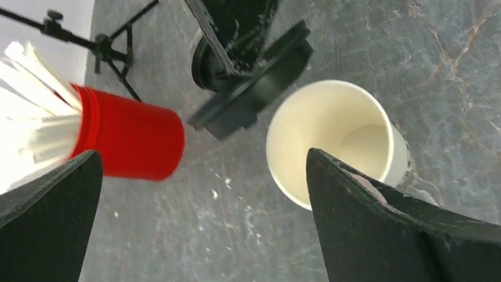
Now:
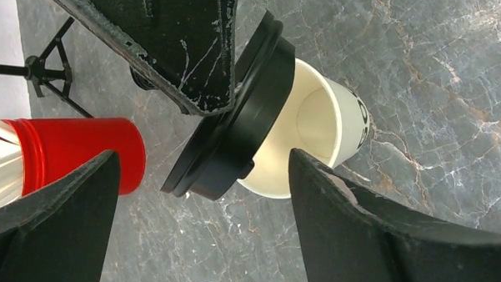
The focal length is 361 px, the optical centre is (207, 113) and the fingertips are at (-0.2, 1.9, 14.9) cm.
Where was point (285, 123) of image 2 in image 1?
[328, 143]
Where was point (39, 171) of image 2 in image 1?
[91, 137]
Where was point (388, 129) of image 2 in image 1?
[428, 179]
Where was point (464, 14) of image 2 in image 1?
out of view
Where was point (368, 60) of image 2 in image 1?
[424, 110]
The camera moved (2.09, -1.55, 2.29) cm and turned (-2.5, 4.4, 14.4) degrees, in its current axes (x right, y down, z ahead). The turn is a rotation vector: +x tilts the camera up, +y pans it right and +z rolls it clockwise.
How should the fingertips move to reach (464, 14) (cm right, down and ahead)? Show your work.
Match in image 1: out of view, so can't triangulate
Estimated depth: about 24.9 cm
Right of the camera: about 18.0 cm
Down from the camera: about -6.9 cm
Offset = (right, down, depth) - fingertips = (18.0, -6.9, 24.9) - (-0.2, 1.9, 14.9) = (18.2, -8.8, 10.0) cm
Would closing now pinch that exact spot? no
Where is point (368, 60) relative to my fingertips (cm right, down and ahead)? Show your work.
Match in image 1: (424, 110)
Lens distortion: small
With the camera's turn undone = (424, 110) rotated by (2.5, -4.4, -14.4) degrees = (380, 46)
Disparity in y = 46 - 60 = -14 px
Pixels from centre = 46 - 113 = -67 px
Depth = (focal length * move down - pixels from centre * move ahead) / disparity = (361 * (-1.55) - (-67) * 2.29) / (-14) = (-559.55 - (-153.43)) / (-14) = -406.12 / (-14) = 29.0 cm
Right of the camera = (x - centre x) * depth / focal length = (368 - 207) * 29.0 / 361 = 12.9 cm
Down from the camera = (y - centre y) * depth / focal length = (60 - 113) * 29.0 / 361 = -4.3 cm
Offset = (right, down, depth) - fingertips = (12.9, -4.3, 29.0) - (-0.2, 1.9, 14.9) = (13.1, -6.2, 14.1) cm
Would closing now pinch that exact spot? no
